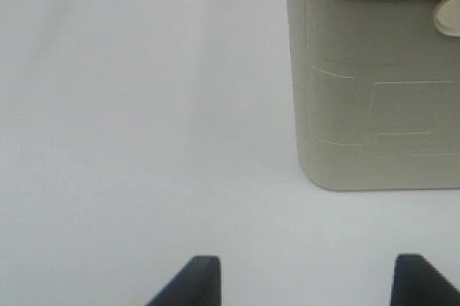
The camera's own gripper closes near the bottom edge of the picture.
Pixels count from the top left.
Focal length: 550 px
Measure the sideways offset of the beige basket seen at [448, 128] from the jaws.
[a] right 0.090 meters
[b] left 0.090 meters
[a]
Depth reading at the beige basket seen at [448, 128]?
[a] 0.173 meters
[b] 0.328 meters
[b]
